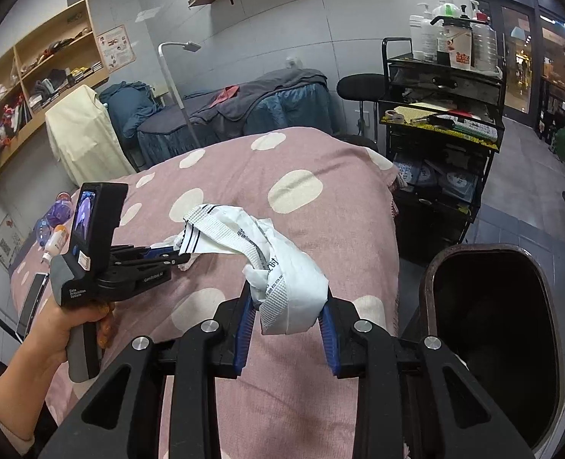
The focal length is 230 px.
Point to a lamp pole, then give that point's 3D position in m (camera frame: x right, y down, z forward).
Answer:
(173, 91), at (-0.378, -0.474, 0.643)

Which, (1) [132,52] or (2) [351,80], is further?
(1) [132,52]

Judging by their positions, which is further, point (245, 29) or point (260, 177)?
point (245, 29)

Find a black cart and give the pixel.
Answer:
[438,131]

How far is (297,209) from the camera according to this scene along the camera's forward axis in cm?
27.1

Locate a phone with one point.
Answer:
[31,302]

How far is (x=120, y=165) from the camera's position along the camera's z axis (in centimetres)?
127.7

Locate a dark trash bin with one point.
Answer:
[495, 321]

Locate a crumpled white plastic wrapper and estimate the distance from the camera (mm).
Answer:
(286, 279), 94 mm

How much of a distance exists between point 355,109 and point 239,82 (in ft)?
3.232

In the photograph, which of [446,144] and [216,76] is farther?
[216,76]

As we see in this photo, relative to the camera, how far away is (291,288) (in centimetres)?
9.3

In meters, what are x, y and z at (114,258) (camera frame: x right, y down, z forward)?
(-0.182, 0.033, 0.205)

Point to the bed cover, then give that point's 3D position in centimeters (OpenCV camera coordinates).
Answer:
(324, 215), at (4.6, -1.6, 25.4)

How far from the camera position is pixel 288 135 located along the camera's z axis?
1.369 ft

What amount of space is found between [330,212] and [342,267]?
7.3 centimetres

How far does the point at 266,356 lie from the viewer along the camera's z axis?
15.7 cm

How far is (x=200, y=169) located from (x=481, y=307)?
1.934 ft

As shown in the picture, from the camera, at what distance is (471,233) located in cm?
96.9

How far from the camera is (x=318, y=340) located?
0.160 metres

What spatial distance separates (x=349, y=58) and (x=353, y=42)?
0.096 metres

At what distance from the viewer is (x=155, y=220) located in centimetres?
37.1

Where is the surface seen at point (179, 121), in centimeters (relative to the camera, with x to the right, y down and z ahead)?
(-59.7, -61.6, 115.2)
